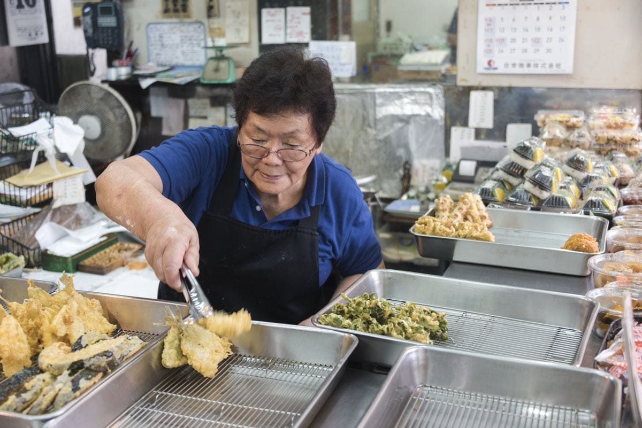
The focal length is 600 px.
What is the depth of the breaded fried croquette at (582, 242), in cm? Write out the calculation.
Edges: (561, 246), (599, 251)
True size ≈ 14.1 cm
Size in pixels = √((599 − 561)² + (251 − 246)²) = 38 px
Distance from the camera = focal length × true size / size in pixels = 600 × 14.1 / 38 = 222.6 cm
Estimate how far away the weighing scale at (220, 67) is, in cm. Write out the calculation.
Edges: (218, 46), (218, 84)
True size ≈ 30.5 cm
Size in pixels = 84 − 46 = 38 px
Distance from the camera = focal length × true size / size in pixels = 600 × 30.5 / 38 = 481.6 cm
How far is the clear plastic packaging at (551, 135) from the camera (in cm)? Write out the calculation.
Edges: (539, 134), (568, 134)
True size ≈ 16.7 cm
Size in pixels = 568 − 539 = 29 px
Distance from the camera = focal length × true size / size in pixels = 600 × 16.7 / 29 = 345.5 cm
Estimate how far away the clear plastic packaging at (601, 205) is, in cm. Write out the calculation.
Edges: (581, 207), (617, 207)
True size ≈ 15.9 cm
Size in pixels = 617 − 581 = 36 px
Distance from the camera = focal length × true size / size in pixels = 600 × 15.9 / 36 = 265.0 cm
